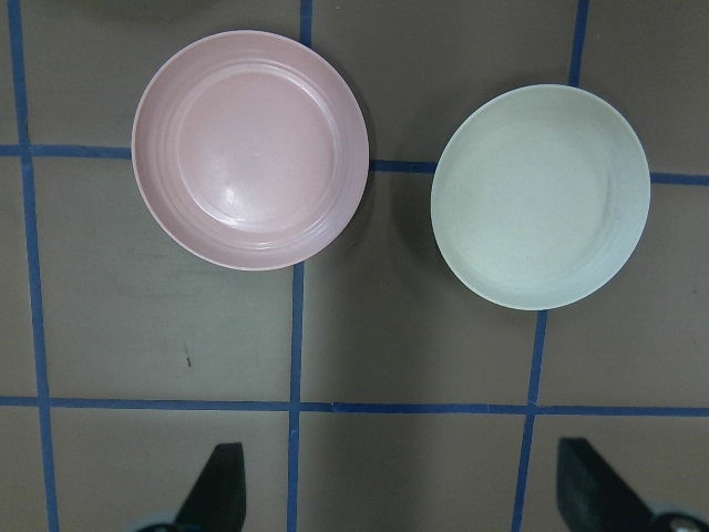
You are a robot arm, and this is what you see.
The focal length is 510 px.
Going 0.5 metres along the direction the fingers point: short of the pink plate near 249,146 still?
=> no
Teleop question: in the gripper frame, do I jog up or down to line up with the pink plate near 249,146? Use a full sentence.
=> To aim directly at the pink plate near 249,146, the end effector must shift, in its own frame, up.
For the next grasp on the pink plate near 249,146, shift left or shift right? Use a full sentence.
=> Relative to the gripper, the pink plate near 249,146 is on the left.
